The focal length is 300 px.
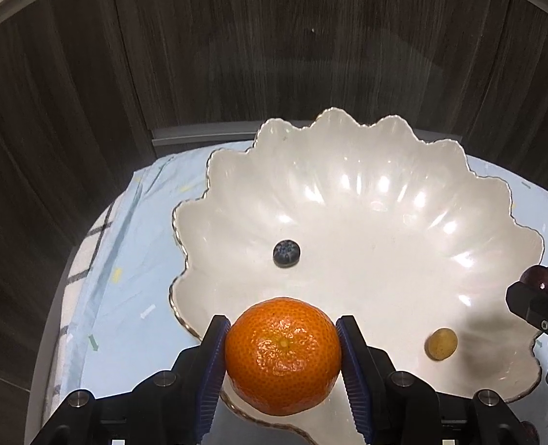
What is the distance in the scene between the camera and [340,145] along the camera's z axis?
0.887 ft

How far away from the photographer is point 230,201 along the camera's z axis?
229mm

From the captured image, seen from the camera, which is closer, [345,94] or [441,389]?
[441,389]

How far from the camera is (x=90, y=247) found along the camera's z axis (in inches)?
10.20

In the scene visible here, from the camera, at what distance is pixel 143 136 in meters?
0.49

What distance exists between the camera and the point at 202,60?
39.3 centimetres

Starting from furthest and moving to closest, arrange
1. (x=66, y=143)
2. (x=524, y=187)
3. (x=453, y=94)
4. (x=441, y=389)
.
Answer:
(x=66, y=143) → (x=453, y=94) → (x=524, y=187) → (x=441, y=389)

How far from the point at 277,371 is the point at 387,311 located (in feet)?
0.49

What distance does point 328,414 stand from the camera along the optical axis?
0.14 m

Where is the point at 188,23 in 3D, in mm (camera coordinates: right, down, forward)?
(-121, -285, 344)

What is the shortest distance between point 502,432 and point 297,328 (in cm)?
7.4

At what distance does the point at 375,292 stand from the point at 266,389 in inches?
6.20

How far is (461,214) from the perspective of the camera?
0.793ft

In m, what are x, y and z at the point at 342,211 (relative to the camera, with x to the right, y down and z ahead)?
(0.063, -0.011, 0.271)

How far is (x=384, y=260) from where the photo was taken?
239 mm

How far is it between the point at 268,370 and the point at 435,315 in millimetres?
176

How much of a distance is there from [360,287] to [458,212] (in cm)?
12.4

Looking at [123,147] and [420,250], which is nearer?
[420,250]

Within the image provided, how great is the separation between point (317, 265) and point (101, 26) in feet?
1.50

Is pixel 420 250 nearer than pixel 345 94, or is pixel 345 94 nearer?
pixel 420 250

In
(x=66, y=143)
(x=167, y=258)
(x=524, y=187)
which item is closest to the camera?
(x=167, y=258)

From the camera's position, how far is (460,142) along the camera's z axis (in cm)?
47.9

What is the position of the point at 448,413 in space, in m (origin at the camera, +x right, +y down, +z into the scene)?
(0.047, 0.050, 0.057)
